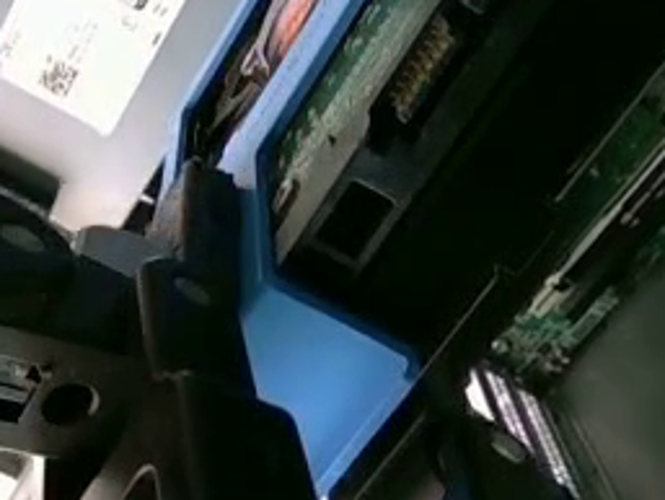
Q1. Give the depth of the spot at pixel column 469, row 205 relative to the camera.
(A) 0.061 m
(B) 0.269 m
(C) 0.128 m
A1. C

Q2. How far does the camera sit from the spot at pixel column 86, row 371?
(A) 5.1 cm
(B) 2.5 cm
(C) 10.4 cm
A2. C

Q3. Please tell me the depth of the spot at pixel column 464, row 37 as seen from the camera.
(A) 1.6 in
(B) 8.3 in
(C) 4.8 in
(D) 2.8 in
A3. C

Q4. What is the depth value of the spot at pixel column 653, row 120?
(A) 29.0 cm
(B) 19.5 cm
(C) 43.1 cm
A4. C

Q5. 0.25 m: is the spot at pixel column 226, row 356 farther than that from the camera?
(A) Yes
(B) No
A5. B

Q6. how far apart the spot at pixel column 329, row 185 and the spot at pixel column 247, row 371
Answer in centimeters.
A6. 3.2 cm

